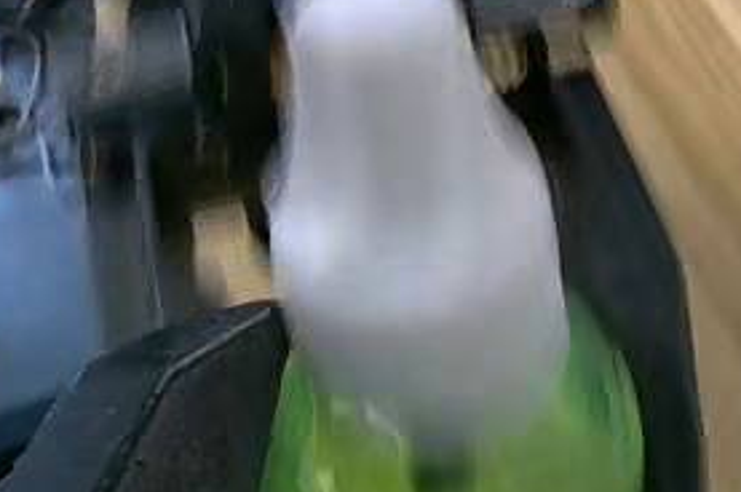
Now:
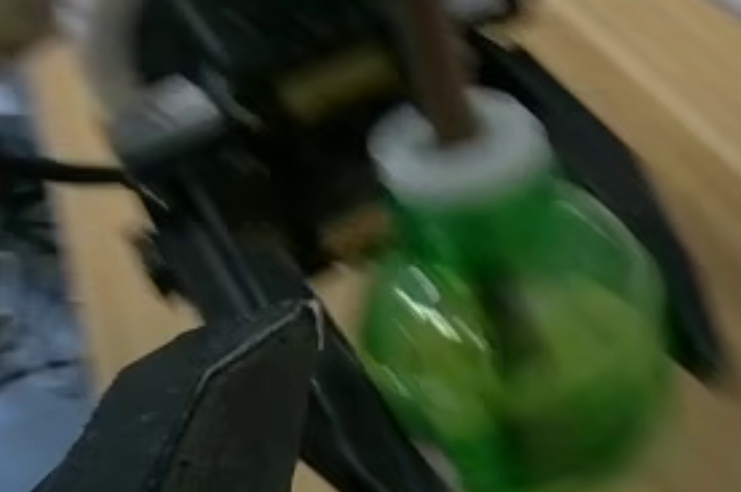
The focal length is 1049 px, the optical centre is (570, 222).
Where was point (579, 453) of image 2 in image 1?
moved
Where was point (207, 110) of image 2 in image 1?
moved
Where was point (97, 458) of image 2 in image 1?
on the gripper
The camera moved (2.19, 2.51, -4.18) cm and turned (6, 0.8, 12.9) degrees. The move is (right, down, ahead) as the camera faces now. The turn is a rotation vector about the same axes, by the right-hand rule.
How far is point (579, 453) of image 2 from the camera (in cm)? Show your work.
Match in image 1: it moved, so can't triangulate
Depth ≈ 15.0 cm
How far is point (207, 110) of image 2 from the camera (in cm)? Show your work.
Match in image 1: it moved, so can't triangulate
Depth ≈ 17.8 cm
